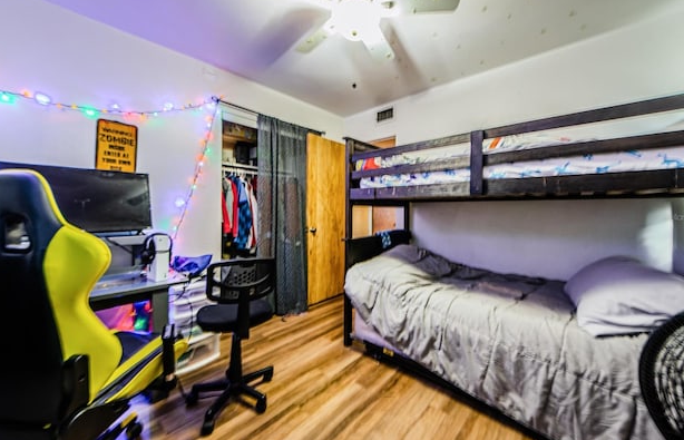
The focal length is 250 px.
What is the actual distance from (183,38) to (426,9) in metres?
1.92

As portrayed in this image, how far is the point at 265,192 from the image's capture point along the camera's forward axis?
2721 millimetres

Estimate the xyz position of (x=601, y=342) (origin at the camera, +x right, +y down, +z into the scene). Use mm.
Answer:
(1167, 550, 1122)

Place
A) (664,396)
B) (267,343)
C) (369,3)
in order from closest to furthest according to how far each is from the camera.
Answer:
(664,396) < (369,3) < (267,343)

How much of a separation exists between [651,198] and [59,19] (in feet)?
14.3

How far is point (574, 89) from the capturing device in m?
2.06

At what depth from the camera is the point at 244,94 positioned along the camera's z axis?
2.66m

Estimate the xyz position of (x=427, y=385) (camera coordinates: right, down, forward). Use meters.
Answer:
(0.57, 1.11, 1.69)

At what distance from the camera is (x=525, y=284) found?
6.49ft

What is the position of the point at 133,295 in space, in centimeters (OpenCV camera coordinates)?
(-117, 43, 144)

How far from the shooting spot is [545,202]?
2.19m

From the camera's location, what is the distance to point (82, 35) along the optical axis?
6.01ft

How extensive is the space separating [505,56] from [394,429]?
2984 mm

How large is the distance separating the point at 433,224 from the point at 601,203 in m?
1.36

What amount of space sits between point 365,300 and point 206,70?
256 cm

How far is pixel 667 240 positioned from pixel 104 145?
4125mm

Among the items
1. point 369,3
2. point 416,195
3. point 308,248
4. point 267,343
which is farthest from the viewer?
point 308,248

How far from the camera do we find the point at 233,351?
1.53 meters

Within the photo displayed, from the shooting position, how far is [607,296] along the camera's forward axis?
1209mm

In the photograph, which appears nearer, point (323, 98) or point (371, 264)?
point (371, 264)

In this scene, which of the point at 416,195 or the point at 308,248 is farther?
the point at 308,248

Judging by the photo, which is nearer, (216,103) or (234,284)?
(234,284)

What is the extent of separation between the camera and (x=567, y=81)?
6.84ft
